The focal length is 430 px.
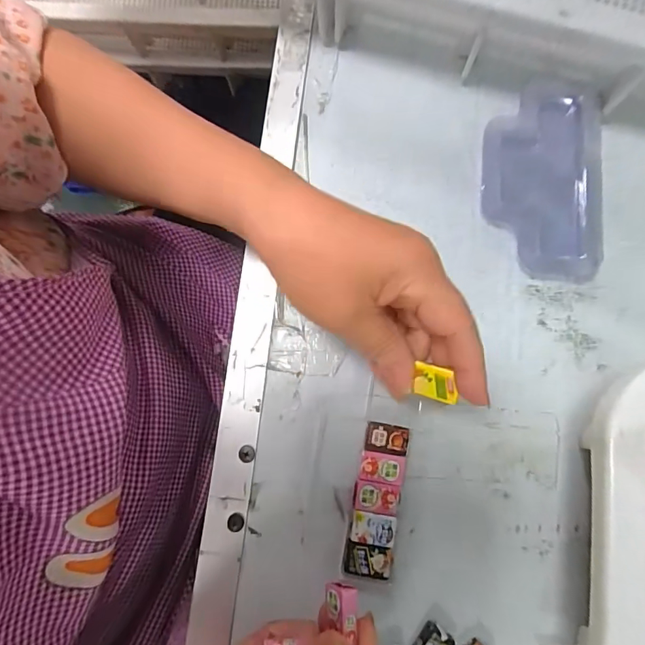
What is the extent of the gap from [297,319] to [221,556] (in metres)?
0.146

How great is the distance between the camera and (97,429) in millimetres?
182

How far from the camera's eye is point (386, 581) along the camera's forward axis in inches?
9.35

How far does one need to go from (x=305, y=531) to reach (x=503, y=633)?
0.405ft

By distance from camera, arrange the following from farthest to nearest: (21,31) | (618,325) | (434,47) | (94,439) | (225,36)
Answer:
1. (225,36)
2. (434,47)
3. (618,325)
4. (21,31)
5. (94,439)

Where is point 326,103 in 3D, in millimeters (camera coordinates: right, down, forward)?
(3, -156, 307)

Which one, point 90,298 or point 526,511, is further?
point 526,511

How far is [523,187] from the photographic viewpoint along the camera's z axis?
291mm

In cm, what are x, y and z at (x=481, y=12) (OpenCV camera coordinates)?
(9.3, -18.1, 25.1)

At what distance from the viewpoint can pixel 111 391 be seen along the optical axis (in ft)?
0.634

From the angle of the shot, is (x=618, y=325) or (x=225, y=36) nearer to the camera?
(x=618, y=325)

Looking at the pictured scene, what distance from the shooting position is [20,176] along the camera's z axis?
237 millimetres

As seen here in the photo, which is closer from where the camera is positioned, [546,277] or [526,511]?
[526,511]

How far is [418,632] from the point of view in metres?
0.238

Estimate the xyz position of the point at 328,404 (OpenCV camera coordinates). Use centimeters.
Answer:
(0.4, 5.1, 26.6)

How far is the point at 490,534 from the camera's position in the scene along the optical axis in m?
0.252

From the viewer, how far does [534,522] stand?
0.251 metres

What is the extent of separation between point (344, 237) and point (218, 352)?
0.562 ft

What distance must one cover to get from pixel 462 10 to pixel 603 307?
7.94 inches

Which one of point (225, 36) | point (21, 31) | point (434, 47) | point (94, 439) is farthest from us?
point (225, 36)

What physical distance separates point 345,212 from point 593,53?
20.1 cm

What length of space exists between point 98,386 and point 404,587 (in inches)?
7.75

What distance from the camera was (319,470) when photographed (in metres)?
0.258
